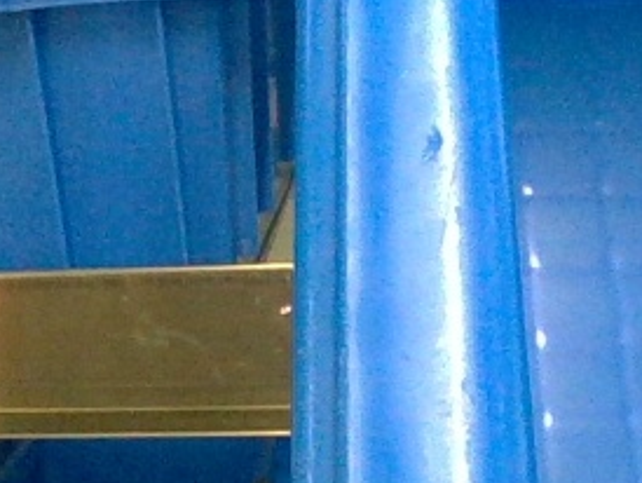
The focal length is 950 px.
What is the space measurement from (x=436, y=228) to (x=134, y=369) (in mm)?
446

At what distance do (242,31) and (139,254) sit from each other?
134 mm

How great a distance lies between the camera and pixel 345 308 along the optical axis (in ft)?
0.277

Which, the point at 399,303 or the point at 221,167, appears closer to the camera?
the point at 399,303

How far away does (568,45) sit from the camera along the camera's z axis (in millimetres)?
283

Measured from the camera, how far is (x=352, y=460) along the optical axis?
77 mm

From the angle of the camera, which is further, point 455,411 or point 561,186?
point 561,186

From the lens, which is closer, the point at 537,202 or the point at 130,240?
the point at 537,202

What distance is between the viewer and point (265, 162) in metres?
0.621

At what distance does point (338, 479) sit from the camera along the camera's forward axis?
0.253 ft

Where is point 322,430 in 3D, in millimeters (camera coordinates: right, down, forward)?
(0, 16, 81)

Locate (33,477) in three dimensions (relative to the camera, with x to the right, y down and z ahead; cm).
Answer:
(-32.4, 26.7, 105.3)

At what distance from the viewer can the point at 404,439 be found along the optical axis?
78 millimetres

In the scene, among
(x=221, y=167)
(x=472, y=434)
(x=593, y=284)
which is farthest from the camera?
(x=221, y=167)

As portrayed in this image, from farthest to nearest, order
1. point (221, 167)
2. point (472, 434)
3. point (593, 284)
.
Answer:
point (221, 167), point (593, 284), point (472, 434)

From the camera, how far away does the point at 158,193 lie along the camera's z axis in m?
0.517

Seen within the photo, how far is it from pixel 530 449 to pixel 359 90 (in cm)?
3.8

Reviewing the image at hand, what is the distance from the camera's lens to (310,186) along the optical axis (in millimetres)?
95

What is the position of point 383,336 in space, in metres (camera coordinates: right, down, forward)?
(0.005, 0.008, 0.083)

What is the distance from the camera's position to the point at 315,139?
0.098 m

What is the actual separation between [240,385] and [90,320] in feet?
0.289

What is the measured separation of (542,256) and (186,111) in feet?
0.948
